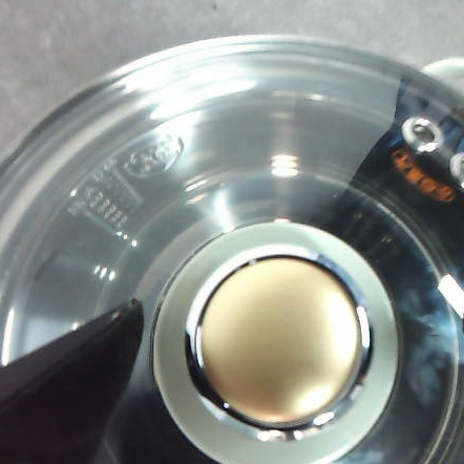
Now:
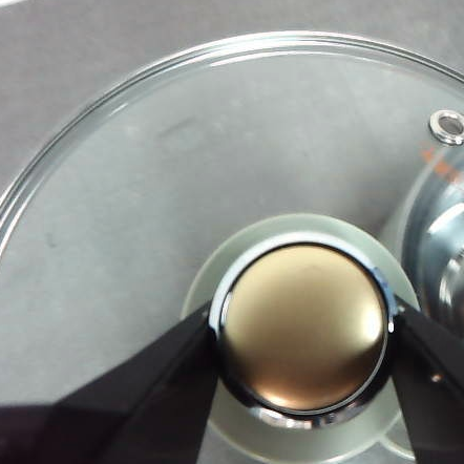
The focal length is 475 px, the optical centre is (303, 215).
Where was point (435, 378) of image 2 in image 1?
on the gripper
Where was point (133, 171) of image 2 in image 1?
out of view
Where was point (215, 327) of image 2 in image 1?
on the gripper
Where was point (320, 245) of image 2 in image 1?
moved
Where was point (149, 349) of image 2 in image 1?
on the gripper
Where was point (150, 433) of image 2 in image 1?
on the gripper
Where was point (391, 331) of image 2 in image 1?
on the gripper
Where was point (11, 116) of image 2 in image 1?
out of view
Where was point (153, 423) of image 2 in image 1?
on the gripper
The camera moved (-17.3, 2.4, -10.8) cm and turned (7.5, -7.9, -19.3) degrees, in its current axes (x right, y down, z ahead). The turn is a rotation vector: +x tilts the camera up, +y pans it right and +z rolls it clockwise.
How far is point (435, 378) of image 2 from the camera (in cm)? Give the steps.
In image 1: it moves with the camera, so can't triangulate
Estimated depth ≈ 9.2 cm
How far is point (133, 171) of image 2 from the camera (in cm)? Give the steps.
In image 1: out of view, so can't triangulate
Estimated depth ≈ 45.0 cm
